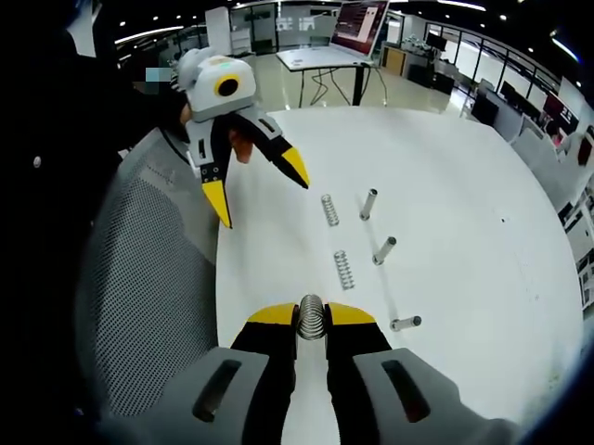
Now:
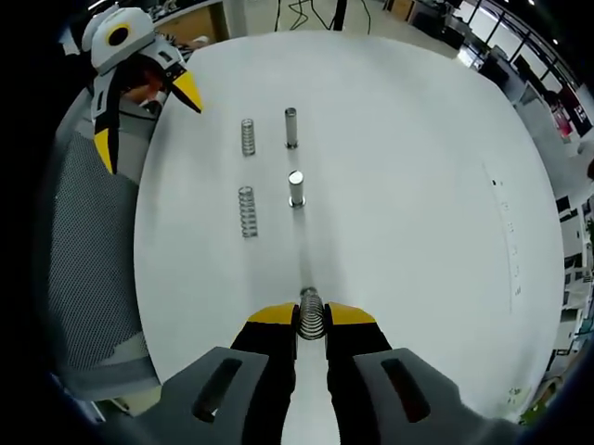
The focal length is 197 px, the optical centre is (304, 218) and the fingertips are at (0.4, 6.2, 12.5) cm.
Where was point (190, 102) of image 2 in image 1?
[298, 177]
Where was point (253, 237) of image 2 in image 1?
[350, 289]
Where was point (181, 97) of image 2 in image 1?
[285, 170]
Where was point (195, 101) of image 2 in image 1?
[304, 177]
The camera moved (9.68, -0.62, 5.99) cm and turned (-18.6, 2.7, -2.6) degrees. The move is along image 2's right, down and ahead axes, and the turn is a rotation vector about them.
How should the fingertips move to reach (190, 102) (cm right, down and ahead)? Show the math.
In image 1: (298, 177)
Lens distortion: too large to triangulate
Depth ≈ 14.1 cm
Right of the camera ≈ -11.0 cm
Down from the camera ≈ -11.2 cm
From the fingertips = (right, down, depth) - fingertips = (-11.0, -11.2, 14.1) - (0.4, 6.2, 12.5) = (-11.4, -17.4, 1.6) cm
Between the fingers? no
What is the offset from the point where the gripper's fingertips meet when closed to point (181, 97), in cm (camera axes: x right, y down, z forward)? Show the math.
In image 1: (285, 170)
Lens distortion: too large to triangulate
Depth ≈ 14.1 cm
Right of the camera ≈ -12.4 cm
Down from the camera ≈ -12.2 cm
From the fingertips = (right, down, depth) - fingertips = (-12.4, -12.2, 14.1) - (0.4, 6.2, 12.5) = (-12.8, -18.4, 1.6) cm
Between the fingers? no
